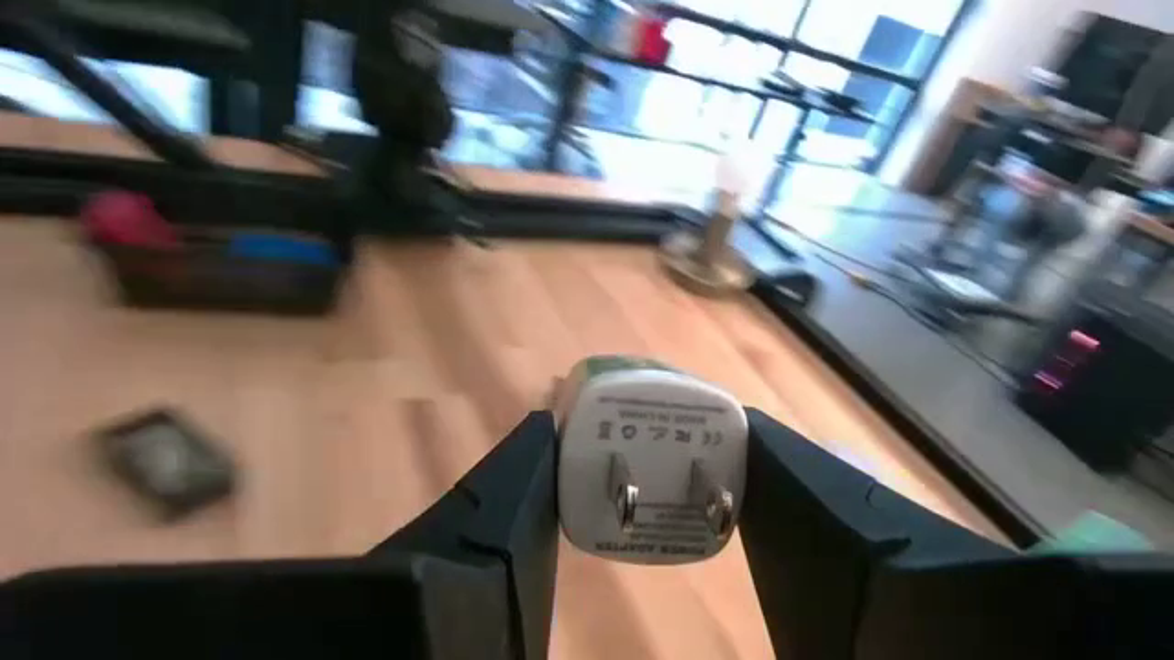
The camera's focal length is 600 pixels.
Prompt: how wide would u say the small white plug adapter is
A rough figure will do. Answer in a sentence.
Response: The width of the small white plug adapter is 3 centimeters.

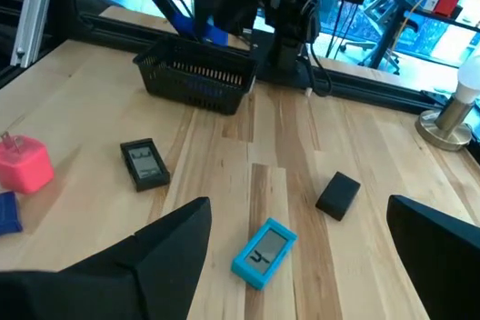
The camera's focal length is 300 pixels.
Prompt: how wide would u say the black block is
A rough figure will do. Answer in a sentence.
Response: The width of the black block is 3 centimeters.

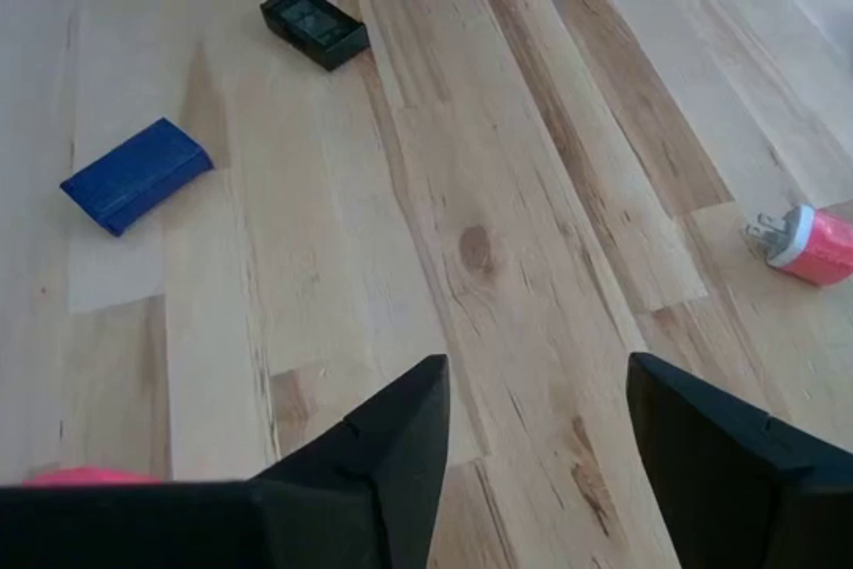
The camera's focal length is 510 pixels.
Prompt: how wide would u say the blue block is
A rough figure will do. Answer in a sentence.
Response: The width of the blue block is 4 centimeters.

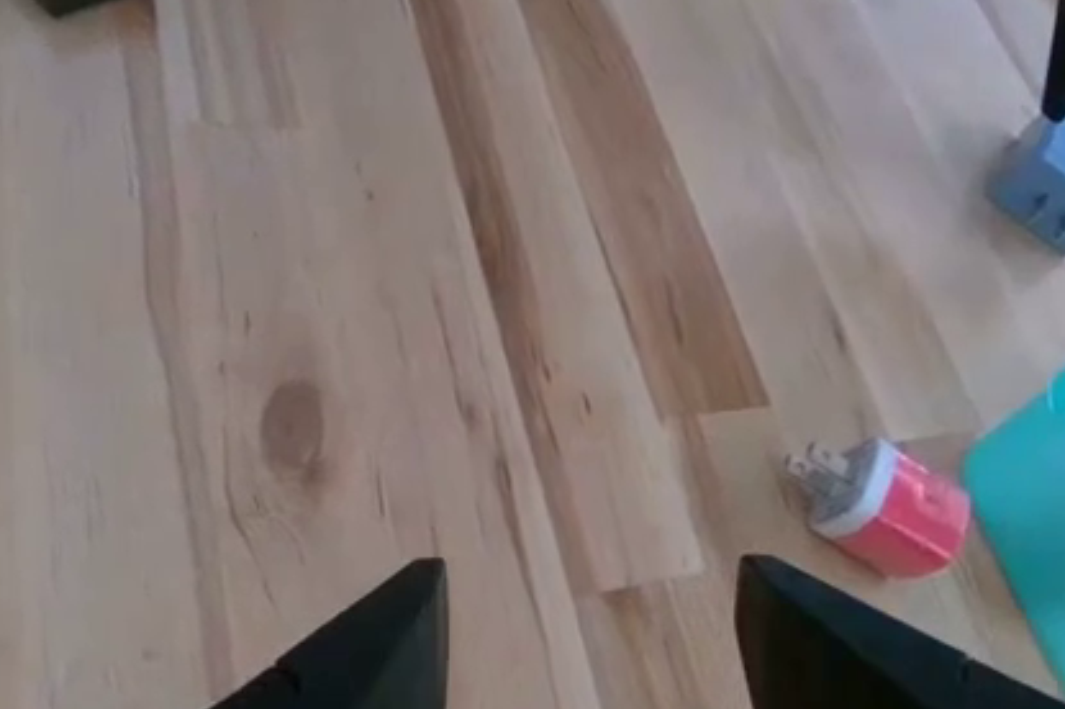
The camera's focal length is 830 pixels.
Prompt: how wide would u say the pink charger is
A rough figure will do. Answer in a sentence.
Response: The width of the pink charger is 3 centimeters.

